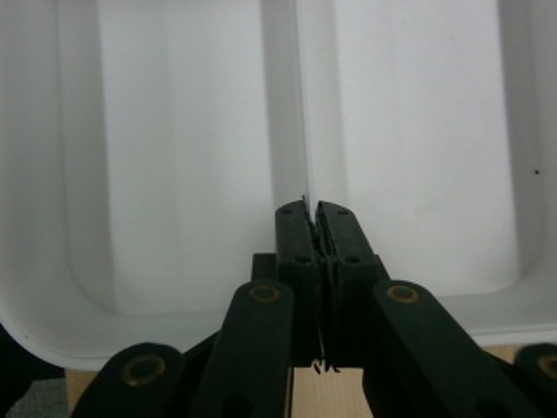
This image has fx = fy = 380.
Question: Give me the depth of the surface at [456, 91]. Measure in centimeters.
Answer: about 19.2 centimeters

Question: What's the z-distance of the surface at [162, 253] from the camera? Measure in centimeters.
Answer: about 18.9 centimeters

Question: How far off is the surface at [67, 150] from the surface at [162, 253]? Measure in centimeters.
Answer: about 7.0 centimeters

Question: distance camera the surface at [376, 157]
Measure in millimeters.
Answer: about 191 millimeters

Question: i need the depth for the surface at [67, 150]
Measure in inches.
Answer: about 7.4 inches

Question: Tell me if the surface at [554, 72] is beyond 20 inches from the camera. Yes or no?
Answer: no

